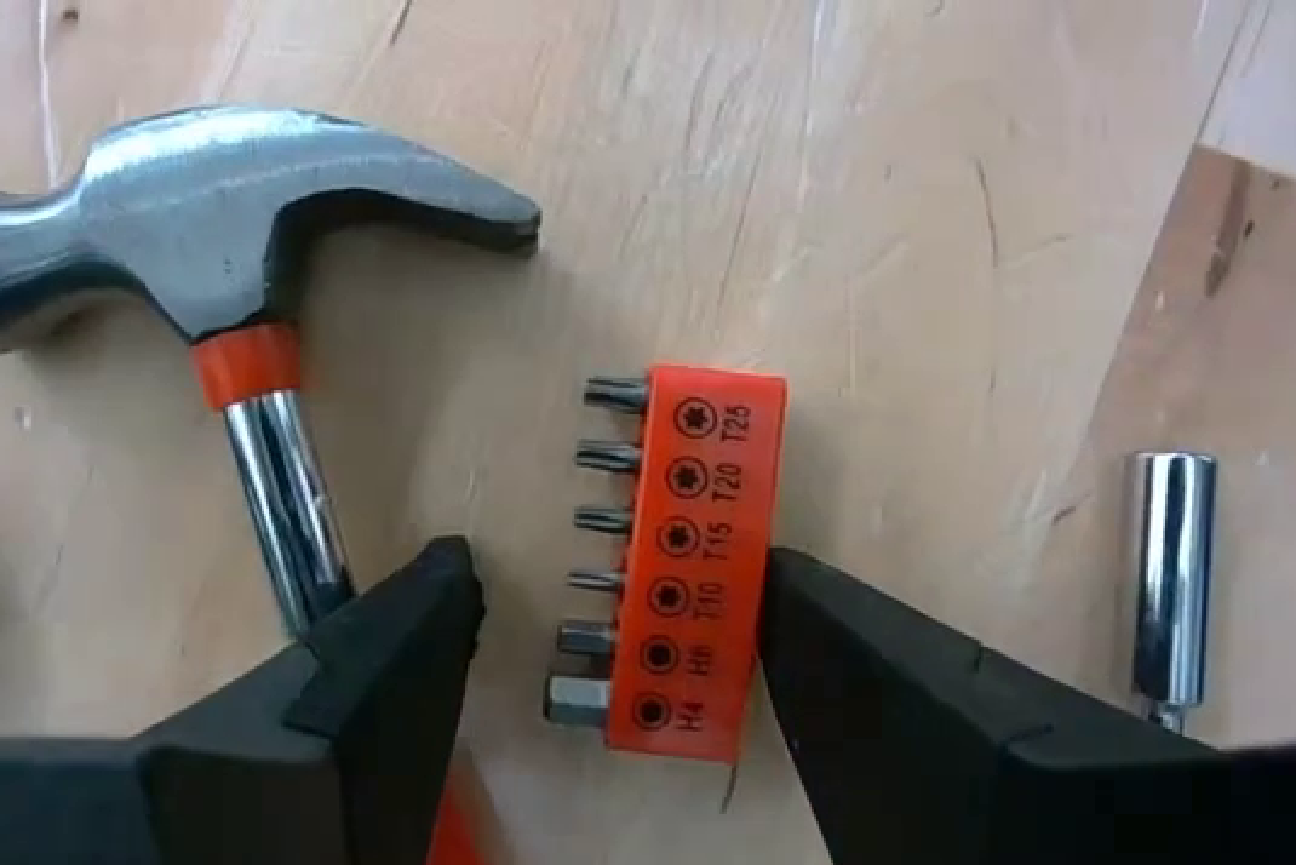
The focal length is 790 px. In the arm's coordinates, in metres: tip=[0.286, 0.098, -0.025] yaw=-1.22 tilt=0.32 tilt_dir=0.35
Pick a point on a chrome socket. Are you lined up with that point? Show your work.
Chrome socket: pixel (1168, 582)
Spot straight below the gripper: (612, 579)
Offset right in the image ≈ 0.071 m
Offset up in the image ≈ 0.001 m
Image right, in the arm's axes = (cos(yaw), sin(yaw)) = (cos(-1.22), sin(-1.22)) = (0.344, -0.939)
Image up, in the arm's axes = (-sin(yaw), cos(yaw)) = (0.939, 0.344)
Move = offset right × image right + offset up × image up = 0.071 × (0.344, -0.939) + 0.001 × (0.939, 0.344) = (0.025, -0.066) m
New position = tip + move = (0.286, 0.098) + (0.025, -0.066) = (0.311, 0.032) m
Length of the move = √(0.025² + (-0.066)²) = 0.071 m
Lined up (within 0.02 m)? 0.071 ≥ 0.02, so no
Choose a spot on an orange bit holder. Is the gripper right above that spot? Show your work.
Orange bit holder: pixel (691, 558)
Spot straight below the gripper: (612, 579)
Offset right in the image ≈ 0.007 m
Offset up in the image ≈ 0.006 m
Image right, in the arm's axes = (cos(yaw), sin(yaw)) = (cos(-1.22), sin(-1.22)) = (0.344, -0.939)
Image up, in the arm's axes = (-sin(yaw), cos(yaw)) = (0.939, 0.344)
Move = offset right × image right + offset up × image up = 0.007 × (0.344, -0.939) + 0.006 × (0.939, 0.344) = (0.008, -0.005) m
New position = tip + move = (0.286, 0.098) + (0.008, -0.005) = (0.294, 0.093) m
Length of the move = √(0.008² + (-0.005)²) = 0.009 m
Lined up (within 0.02 m)? 0.009 < 0.02, so yes
